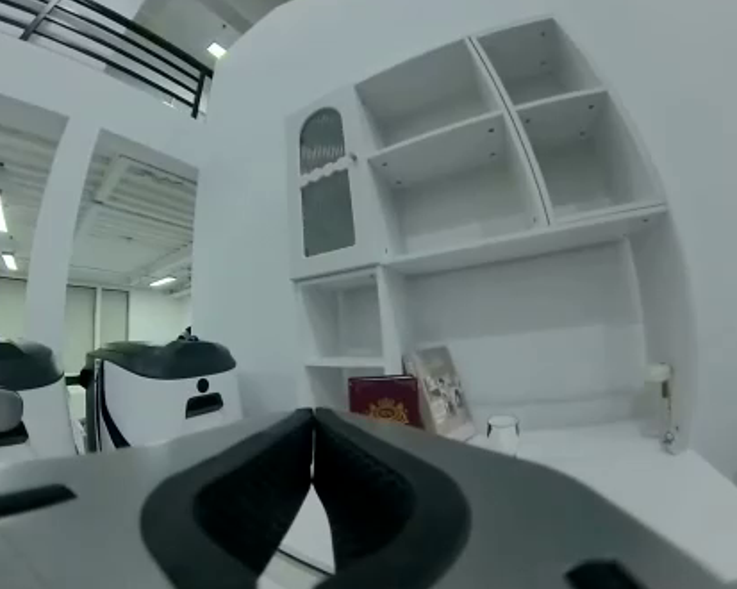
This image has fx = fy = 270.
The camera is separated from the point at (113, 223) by 251.9 cm.
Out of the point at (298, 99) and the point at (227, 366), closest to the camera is the point at (227, 366).
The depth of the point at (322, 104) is 83.9 cm.
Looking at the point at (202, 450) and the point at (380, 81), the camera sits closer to the point at (202, 450).
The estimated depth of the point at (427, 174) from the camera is 87.8 cm.
